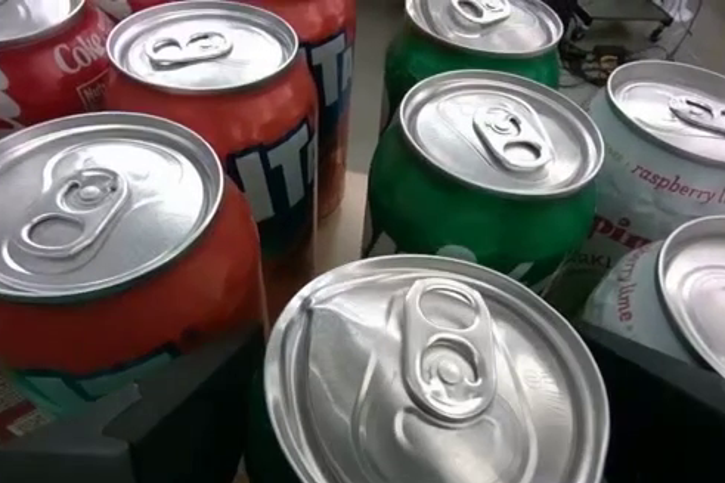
Question: Based on this wrist cam shot, is the red Coca-Cola can at (11, 53) left of where the TCP is now? Yes or no?
Answer: yes

Question: The green can at (489, 154), left or right of the fingertips, and how much, in centimetres?
Answer: It comes to 1.7 centimetres to the right.

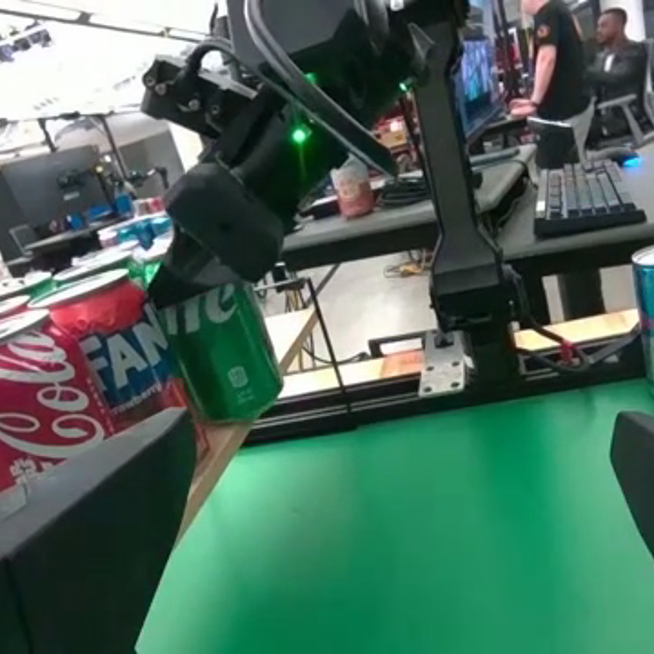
Question: Based on this wrist cam shot, is the red Coca-Cola can at (17, 409) left of where the TCP is now? Yes or no?
Answer: yes

Question: The green Sprite can at (215, 326), left or right of the fingertips, and how much, in centimetres?
Answer: It comes to 9.8 centimetres to the left.

